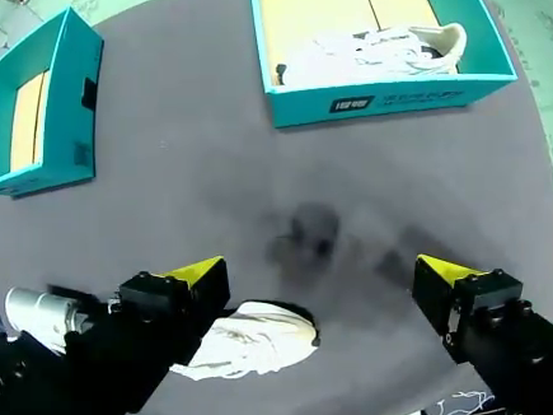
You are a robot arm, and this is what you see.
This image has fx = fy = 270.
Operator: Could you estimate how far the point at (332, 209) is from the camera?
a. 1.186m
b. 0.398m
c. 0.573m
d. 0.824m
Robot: b. 0.398m
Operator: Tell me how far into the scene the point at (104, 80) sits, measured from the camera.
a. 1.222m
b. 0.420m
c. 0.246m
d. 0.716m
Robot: b. 0.420m
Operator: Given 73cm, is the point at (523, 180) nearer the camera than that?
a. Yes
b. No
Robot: a. Yes
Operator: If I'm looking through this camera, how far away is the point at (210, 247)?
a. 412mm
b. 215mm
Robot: a. 412mm
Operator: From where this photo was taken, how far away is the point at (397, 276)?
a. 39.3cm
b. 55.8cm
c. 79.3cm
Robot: a. 39.3cm
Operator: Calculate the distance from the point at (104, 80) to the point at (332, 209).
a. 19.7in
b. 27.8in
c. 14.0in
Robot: a. 19.7in
